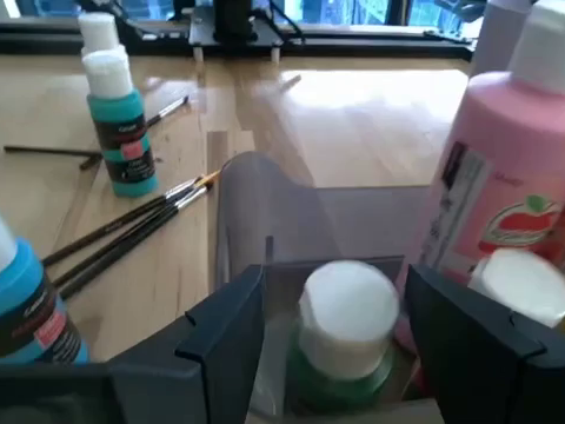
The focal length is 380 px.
the move, not forward, that aims the claw at the white cap at (341, 332) (cm)? Left by 0.1 centimeters, down by 1.2 centimeters.
